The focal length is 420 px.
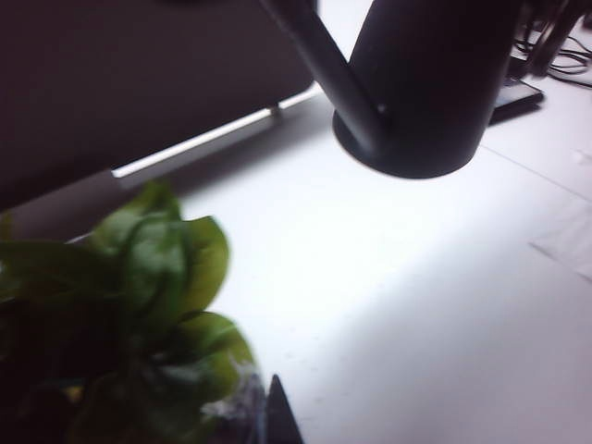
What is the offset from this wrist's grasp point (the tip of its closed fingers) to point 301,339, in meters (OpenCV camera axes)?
(0.006, 0.091, 0.367)

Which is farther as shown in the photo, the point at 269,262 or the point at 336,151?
the point at 336,151

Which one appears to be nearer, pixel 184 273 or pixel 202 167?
pixel 184 273

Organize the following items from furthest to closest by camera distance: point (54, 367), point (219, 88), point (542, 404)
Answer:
point (219, 88) > point (542, 404) > point (54, 367)

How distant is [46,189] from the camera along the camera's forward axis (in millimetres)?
572

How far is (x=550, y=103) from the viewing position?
80.4cm

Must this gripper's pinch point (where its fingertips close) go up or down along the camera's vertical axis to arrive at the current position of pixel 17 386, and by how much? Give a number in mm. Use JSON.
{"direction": "down", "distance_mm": 32}

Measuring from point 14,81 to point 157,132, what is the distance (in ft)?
0.639

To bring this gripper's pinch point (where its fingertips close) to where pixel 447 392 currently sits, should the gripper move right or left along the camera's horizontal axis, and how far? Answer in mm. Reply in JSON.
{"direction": "right", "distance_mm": 151}

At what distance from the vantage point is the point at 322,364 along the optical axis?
0.441 m

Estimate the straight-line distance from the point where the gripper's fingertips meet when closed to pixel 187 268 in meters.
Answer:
0.133

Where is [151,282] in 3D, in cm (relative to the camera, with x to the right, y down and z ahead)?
(-7.6, 3.0, 20.9)

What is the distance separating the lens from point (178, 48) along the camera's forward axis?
0.583 metres

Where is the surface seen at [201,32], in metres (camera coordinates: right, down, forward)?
(-0.144, -0.267, 0.591)

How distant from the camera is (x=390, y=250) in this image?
551 millimetres

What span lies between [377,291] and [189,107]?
39.9 centimetres

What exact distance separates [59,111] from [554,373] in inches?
25.15

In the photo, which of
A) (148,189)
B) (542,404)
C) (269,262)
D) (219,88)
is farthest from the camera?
(219,88)

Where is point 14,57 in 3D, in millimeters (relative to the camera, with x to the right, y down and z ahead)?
(-320, -183, 463)

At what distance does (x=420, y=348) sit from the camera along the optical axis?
1.481 feet

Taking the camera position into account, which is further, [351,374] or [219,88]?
[219,88]

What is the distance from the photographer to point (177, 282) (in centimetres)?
21.0

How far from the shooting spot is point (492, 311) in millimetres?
481

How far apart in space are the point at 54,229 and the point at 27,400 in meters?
0.446

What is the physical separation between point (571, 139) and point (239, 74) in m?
0.569

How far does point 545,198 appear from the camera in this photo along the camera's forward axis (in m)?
0.614

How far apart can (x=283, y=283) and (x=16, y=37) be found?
40.3cm
